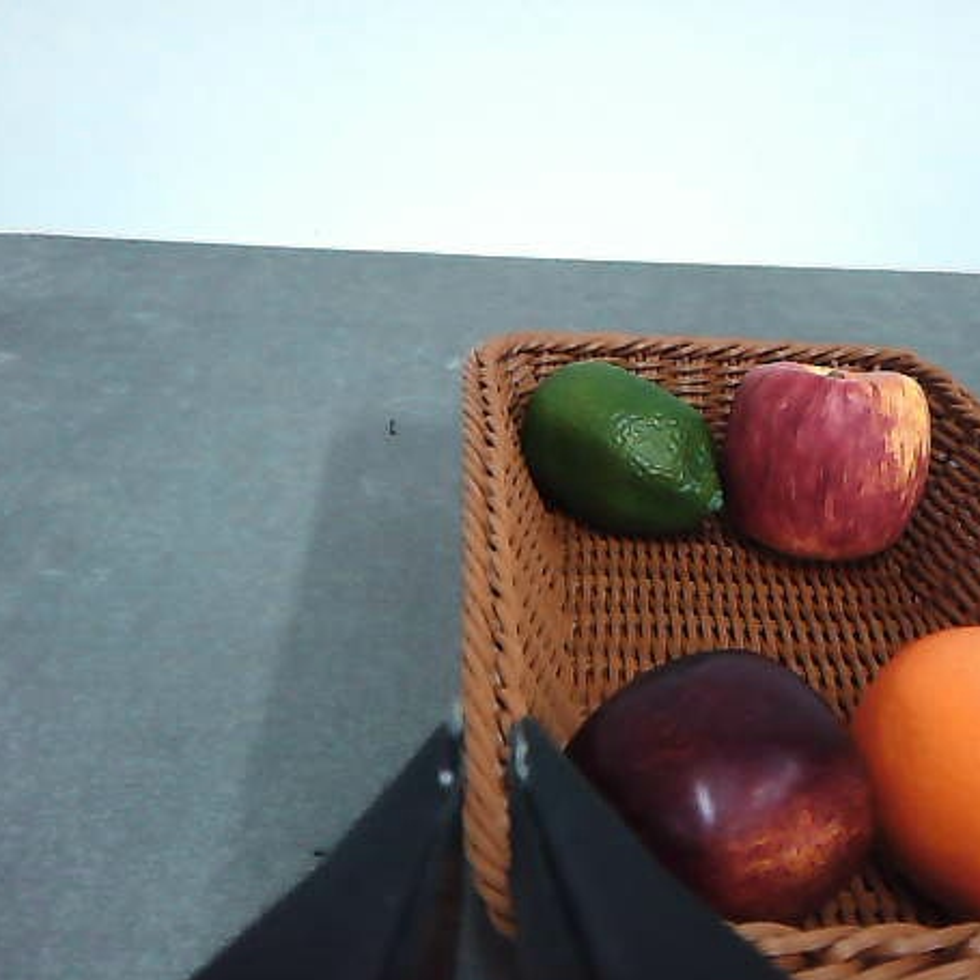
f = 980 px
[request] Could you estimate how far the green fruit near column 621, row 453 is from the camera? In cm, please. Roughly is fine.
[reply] Around 35 centimetres.
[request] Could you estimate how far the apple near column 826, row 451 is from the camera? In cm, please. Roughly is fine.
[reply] Around 33 centimetres.
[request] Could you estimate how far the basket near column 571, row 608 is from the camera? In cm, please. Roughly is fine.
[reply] Around 34 centimetres.
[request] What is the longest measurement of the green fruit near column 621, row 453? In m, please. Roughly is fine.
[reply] 0.08 metres end to end.
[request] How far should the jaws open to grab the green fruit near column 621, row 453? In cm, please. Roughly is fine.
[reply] Approximately 6 centimetres.
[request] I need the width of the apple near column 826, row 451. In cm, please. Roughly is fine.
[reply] The apple near column 826, row 451: about 7 centimetres.
